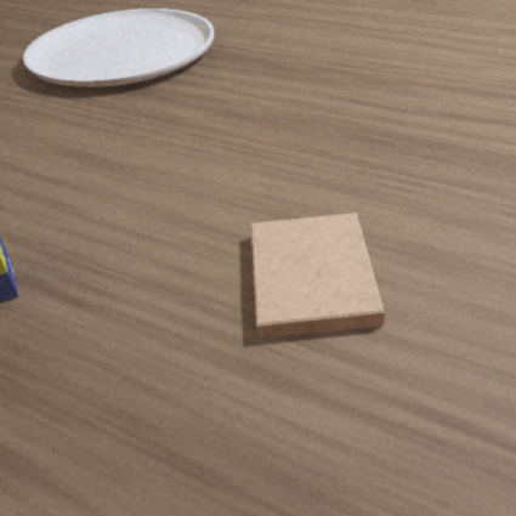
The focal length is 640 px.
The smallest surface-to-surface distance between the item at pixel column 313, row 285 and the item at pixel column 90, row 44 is 7 inches.
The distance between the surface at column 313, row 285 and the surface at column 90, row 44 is 13 inches.
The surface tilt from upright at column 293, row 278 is 90 degrees.
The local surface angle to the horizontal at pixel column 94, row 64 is 0 degrees.
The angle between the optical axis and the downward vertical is 52 degrees.
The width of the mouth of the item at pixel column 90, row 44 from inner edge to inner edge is 5 inches.
